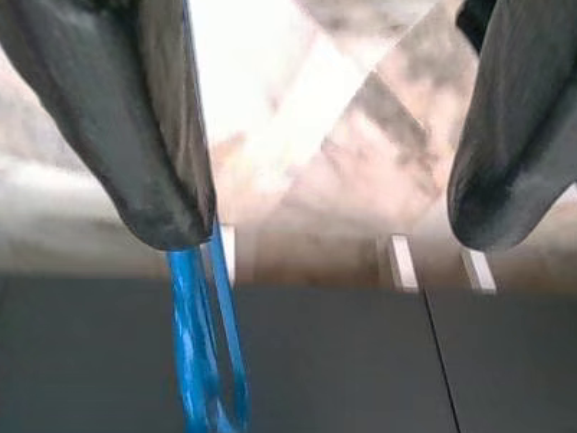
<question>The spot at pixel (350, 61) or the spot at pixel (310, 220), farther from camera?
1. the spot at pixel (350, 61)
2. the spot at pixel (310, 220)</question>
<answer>2.</answer>
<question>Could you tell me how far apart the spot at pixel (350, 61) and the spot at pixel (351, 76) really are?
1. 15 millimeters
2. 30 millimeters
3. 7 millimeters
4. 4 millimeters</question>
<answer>2.</answer>
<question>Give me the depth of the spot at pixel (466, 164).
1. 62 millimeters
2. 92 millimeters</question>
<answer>2.</answer>
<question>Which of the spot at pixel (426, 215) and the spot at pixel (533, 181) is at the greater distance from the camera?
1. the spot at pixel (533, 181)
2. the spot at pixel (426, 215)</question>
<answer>2.</answer>
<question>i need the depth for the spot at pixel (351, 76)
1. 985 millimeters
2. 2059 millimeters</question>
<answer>1.</answer>
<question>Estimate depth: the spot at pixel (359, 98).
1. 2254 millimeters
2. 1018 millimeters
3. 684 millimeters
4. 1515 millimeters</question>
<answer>2.</answer>
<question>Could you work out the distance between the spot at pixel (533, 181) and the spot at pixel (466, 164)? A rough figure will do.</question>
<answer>17 millimeters</answer>
